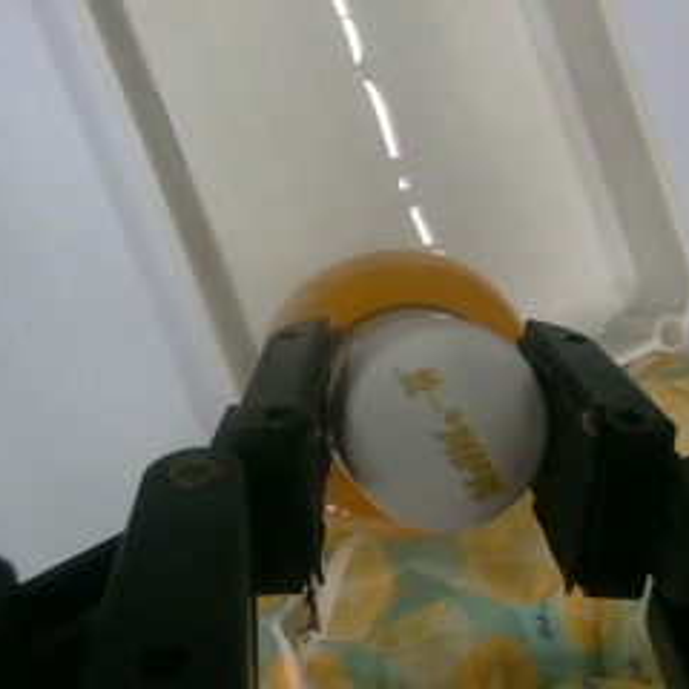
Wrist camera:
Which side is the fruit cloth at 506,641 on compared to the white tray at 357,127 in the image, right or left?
Right
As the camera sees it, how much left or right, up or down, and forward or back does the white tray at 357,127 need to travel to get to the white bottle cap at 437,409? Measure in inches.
0.5 inches right; 4.1 inches down; 7.5 inches back
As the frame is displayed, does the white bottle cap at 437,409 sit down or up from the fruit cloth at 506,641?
Up
